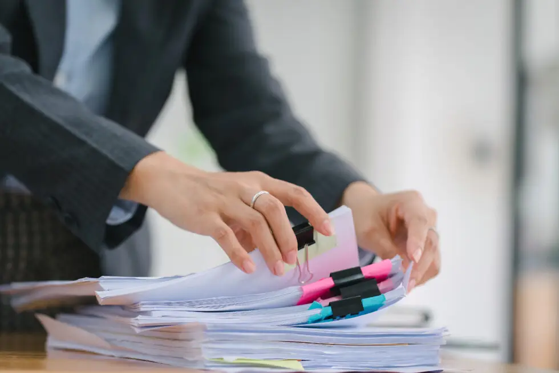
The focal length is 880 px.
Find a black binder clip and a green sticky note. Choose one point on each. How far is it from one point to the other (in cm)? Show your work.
Black binder clip: pixel (311, 247), depth ≈ 76.0 cm
Green sticky note: pixel (266, 363), depth ≈ 66.2 cm
Gap across the image ≈ 8.9 cm
Depth gap = 76.0 - 66.2 = 9.8 cm
Straight-line distance = √(gap across the image² + depth gap²) = √(8.9² + 9.8²) = 13.2 cm
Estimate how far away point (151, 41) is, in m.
1.13
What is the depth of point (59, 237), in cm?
110.7
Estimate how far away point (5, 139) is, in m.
0.82
